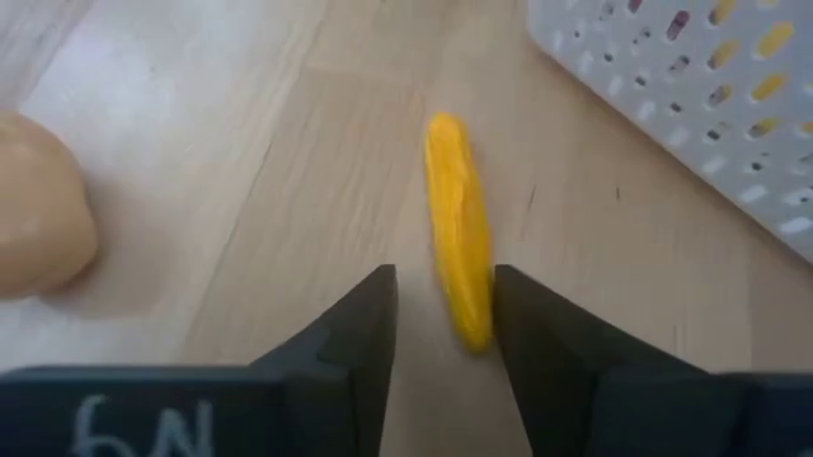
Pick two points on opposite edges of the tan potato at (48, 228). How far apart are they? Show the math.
Physical size ≈ 3.9 cm
Endpoints: (48, 132), (48, 288)
Size in pixels = 288 - 132 = 156 px
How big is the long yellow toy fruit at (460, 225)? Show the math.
Physical size ≈ 6.2 cm
Endpoints: (446, 115), (476, 351)
Size in pixels = √((476 - 446)² + (351 - 115)²) = 238 px
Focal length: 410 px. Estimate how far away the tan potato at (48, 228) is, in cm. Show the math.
Distance from the camera = focal length × physical size / size in pixels = 410 × 3.9 / 156 = 10.2 cm
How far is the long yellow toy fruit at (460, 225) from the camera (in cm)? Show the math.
Distance from the camera = focal length × physical size / size in pixels = 410 × 6.2 / 238 = 10.7 cm
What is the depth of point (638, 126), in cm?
11.1
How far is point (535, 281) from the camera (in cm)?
9.5
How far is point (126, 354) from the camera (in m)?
0.106
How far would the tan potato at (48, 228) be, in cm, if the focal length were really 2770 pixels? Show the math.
Distance from the camera = focal length × physical size / size in pixels = 2770 × 3.9 / 156 = 69.2 cm
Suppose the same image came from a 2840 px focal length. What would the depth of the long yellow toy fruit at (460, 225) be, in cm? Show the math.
Distance from the camera = focal length × physical size / size in pixels = 2840 × 6.2 / 238 = 74.0 cm
